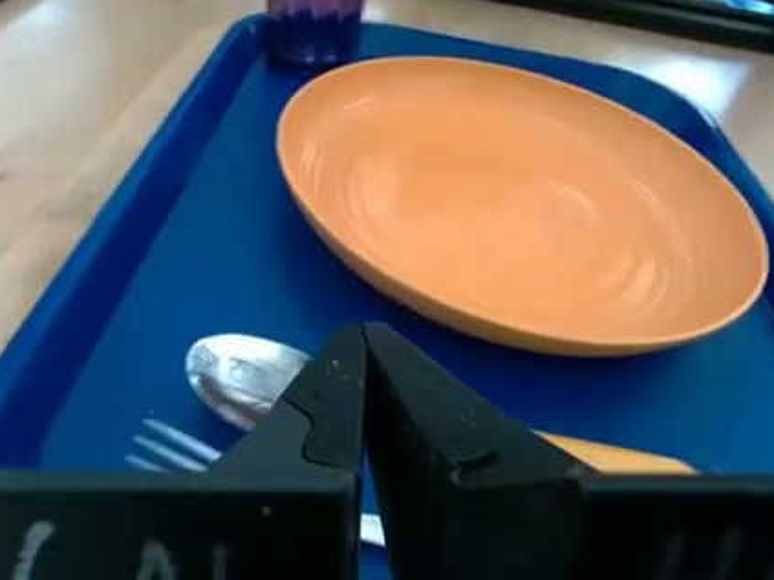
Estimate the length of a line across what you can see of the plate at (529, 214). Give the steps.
Physical size: about 24.4 cm
Opposite edges: (279, 129), (759, 289)
Size in pixels = sqrt((759 - 279)^2 + (289 - 129)^2) = 506 px
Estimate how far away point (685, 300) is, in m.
0.280
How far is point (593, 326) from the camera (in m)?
0.272
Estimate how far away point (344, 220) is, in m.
0.310
